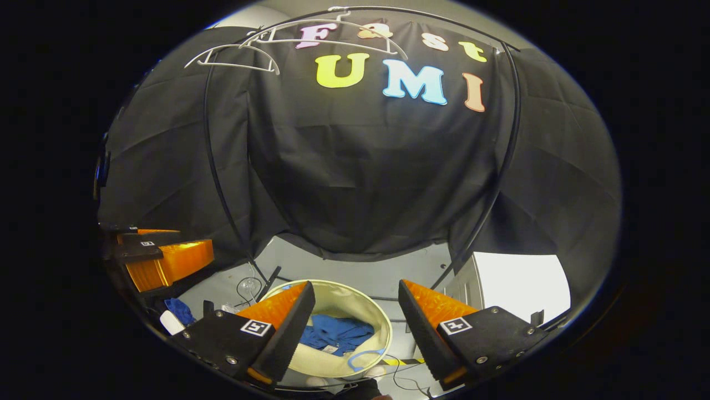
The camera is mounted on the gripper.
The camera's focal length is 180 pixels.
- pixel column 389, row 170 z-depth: 87 centimeters
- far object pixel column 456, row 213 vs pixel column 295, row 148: Pixel column 456, row 213
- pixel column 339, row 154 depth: 84 centimeters
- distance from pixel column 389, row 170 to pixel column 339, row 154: 27 centimeters
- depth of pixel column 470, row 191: 94 centimeters
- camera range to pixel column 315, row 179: 91 centimeters
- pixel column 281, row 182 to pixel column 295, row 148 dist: 24 centimeters
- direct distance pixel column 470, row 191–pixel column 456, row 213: 18 centimeters
